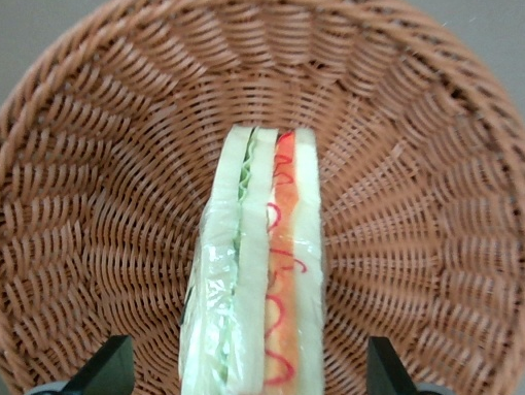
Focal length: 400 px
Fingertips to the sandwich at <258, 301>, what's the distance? about 25 mm
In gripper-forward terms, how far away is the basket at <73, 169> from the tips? about 72 mm
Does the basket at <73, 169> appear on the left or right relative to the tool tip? left
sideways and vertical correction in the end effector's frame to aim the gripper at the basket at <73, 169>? 105 mm left, 67 mm up
